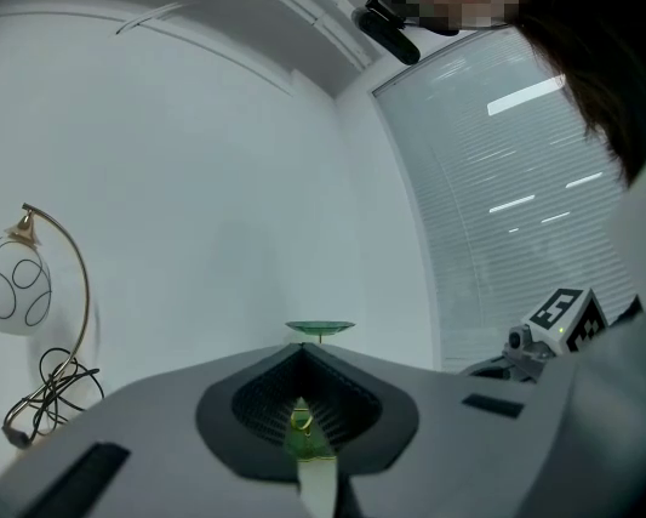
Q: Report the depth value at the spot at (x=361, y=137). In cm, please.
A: ~99.4 centimetres
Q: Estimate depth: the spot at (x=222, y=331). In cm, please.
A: ~36.7 centimetres
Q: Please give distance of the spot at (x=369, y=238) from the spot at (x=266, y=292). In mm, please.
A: ~582 millimetres
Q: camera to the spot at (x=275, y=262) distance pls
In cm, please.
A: ~52.1 centimetres
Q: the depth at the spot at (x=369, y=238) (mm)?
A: ~877 millimetres
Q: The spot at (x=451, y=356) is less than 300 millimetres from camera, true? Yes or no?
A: no
